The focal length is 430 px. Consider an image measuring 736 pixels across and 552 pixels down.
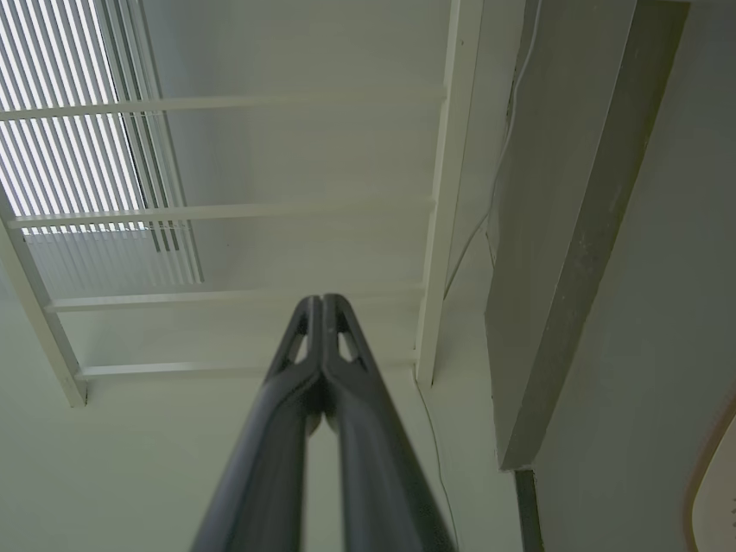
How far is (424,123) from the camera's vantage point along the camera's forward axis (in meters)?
0.940

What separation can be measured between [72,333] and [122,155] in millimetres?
471

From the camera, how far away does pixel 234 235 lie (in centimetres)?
98.1

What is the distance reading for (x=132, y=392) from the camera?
37.56 inches

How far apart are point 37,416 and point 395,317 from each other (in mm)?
897

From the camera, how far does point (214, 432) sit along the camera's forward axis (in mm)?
949

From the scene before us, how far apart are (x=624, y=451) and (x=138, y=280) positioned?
106.3cm

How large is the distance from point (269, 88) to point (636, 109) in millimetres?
626

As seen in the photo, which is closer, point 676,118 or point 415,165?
point 676,118

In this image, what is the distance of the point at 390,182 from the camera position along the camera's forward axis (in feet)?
3.272

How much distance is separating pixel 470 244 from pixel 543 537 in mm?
672

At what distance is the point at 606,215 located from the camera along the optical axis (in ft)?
2.242

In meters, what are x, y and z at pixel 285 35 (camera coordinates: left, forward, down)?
(0.159, 0.801, -0.466)

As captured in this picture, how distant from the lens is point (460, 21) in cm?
63.0

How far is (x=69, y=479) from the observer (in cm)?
88.0

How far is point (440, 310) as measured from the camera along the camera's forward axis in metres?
0.910

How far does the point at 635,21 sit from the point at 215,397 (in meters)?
1.005

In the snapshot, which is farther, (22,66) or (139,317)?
(139,317)

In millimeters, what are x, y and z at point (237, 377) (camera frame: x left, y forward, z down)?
(312, 988, 246)

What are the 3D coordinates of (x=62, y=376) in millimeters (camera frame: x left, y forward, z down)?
(685, 864, 228)
